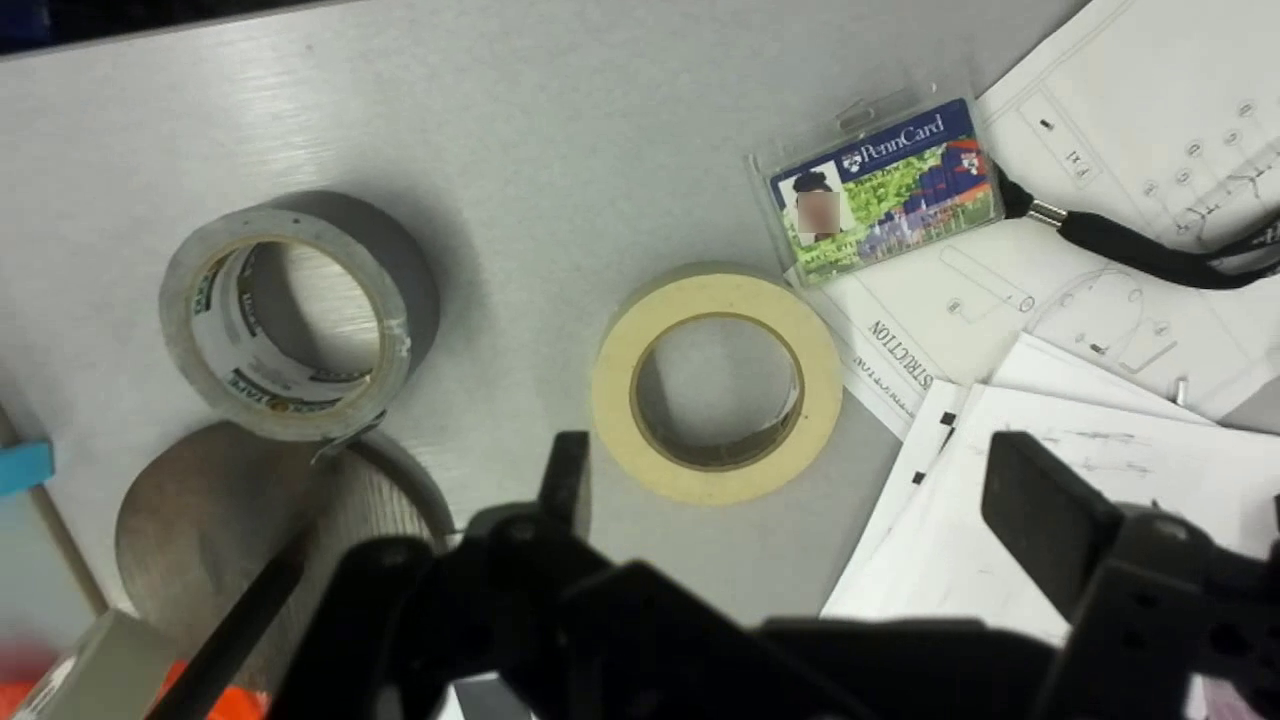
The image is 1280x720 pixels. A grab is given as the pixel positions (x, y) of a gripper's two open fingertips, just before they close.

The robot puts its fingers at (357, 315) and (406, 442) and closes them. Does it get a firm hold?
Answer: Yes

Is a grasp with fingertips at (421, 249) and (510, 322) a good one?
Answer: No

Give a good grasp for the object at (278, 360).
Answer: [[352, 350], [413, 417]]

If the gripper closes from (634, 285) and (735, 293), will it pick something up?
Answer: No

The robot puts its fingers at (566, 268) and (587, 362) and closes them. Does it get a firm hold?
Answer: No

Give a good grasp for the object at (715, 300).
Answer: [[767, 368], [853, 349]]

